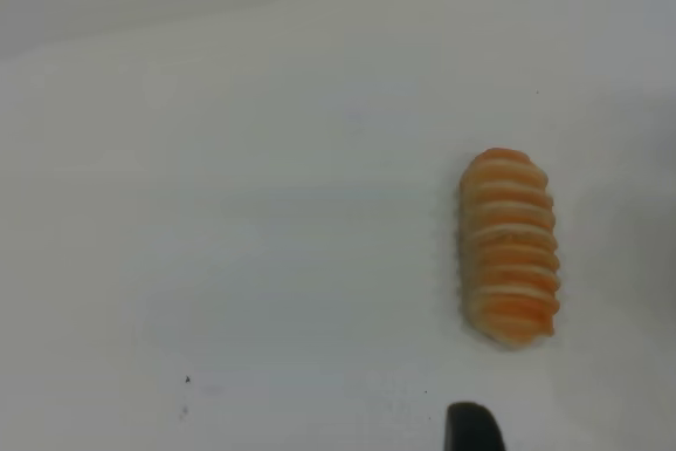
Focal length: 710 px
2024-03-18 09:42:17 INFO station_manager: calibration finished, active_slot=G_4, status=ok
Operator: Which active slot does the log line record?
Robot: G_4
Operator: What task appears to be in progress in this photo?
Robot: A gripper appears to be approaching an item on a pale surface, possibly to pick it up.
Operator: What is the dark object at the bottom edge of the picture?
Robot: Apparently a gripper fingertip
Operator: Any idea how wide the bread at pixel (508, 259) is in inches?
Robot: Approximately 2.6 inches
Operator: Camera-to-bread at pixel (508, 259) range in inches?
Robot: Approximately 18.3 inches
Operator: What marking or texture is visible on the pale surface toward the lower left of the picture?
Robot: A few small dark specks are visible on the otherwise plain surface.
